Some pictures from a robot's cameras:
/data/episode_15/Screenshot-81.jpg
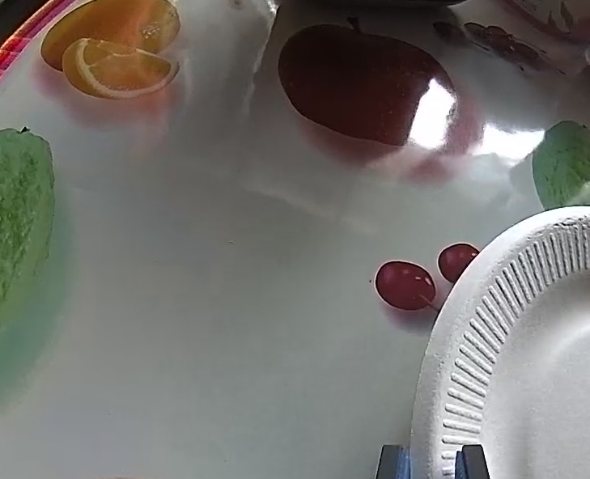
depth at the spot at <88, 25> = 207 millimetres.
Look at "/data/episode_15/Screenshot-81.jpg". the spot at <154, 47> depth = 204 millimetres.
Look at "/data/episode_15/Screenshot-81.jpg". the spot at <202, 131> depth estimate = 183 millimetres.
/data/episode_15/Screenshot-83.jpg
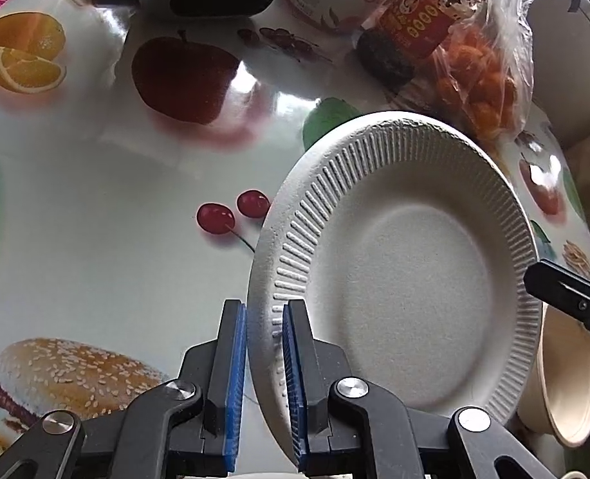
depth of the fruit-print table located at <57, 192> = 168 millimetres.
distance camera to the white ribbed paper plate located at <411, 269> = 165 millimetres.
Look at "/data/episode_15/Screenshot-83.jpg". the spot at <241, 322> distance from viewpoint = 112 millimetres.
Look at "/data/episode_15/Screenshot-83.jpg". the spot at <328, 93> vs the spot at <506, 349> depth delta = 121 millimetres.
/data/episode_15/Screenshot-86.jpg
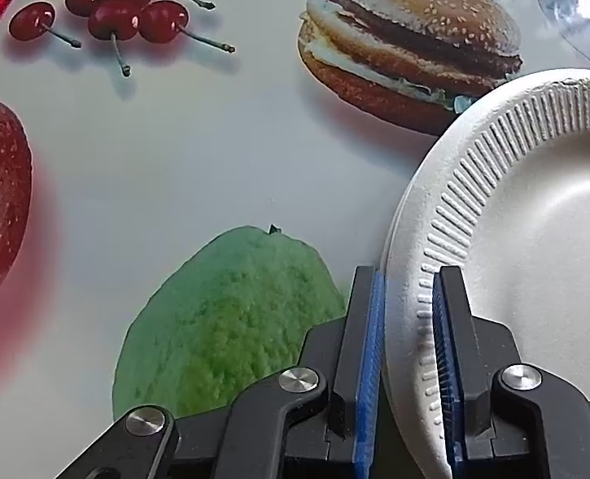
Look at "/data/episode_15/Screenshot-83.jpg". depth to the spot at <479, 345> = 174 millimetres.
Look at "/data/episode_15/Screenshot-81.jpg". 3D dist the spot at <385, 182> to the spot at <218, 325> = 82 millimetres.
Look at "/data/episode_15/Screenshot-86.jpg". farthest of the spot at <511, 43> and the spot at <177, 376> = The spot at <511, 43>.
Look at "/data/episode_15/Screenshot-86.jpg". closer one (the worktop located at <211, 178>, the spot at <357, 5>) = The worktop located at <211, 178>.
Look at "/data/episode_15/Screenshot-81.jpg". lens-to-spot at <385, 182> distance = 184 millimetres.
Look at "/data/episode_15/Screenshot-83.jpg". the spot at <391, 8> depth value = 303 millimetres.
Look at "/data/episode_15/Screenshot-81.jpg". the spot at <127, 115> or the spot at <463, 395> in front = The spot at <463, 395>.
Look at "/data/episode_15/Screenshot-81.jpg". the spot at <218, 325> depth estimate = 146 millimetres.
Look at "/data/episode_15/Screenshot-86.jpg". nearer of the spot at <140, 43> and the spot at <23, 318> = The spot at <23, 318>.
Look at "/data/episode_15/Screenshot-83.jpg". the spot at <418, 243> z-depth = 170 millimetres.
